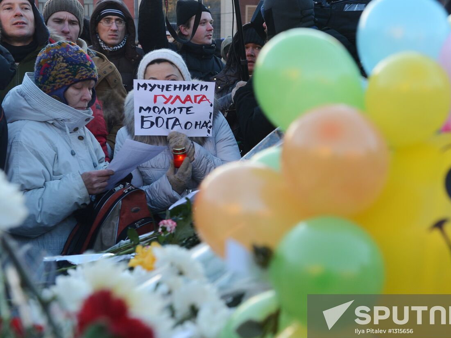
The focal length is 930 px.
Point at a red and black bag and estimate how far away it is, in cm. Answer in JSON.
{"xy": [110, 220], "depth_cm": 317.5}
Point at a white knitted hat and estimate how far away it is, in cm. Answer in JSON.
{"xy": [166, 57], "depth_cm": 369.5}
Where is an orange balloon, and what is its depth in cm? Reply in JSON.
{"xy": [243, 206], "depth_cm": 182.4}
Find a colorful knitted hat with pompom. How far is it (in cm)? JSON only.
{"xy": [62, 68], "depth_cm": 332.0}
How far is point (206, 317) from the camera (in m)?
2.060
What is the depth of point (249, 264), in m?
1.831
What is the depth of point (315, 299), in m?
1.748
